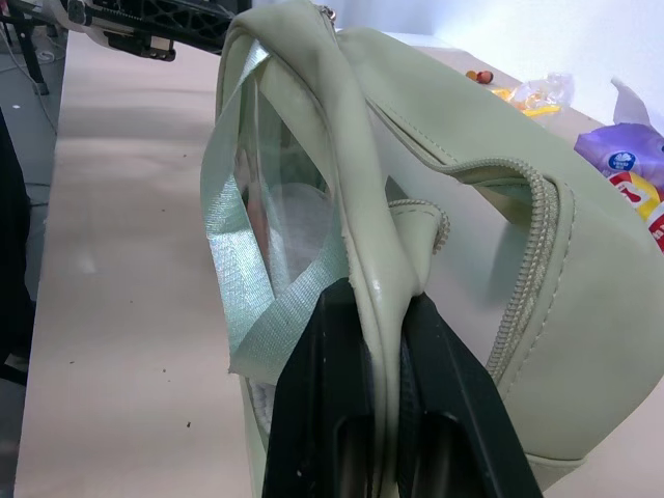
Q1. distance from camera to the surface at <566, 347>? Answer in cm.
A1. Its depth is about 8.8 centimetres.

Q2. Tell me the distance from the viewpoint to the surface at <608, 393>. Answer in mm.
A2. I'd say 95 millimetres.

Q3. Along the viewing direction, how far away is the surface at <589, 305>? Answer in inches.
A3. It's 3.4 inches away.

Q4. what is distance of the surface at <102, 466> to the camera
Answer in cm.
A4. Maybe 18.3 centimetres.

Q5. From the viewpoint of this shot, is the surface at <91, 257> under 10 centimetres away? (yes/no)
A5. No

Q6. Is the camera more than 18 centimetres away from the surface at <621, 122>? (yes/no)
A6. Yes

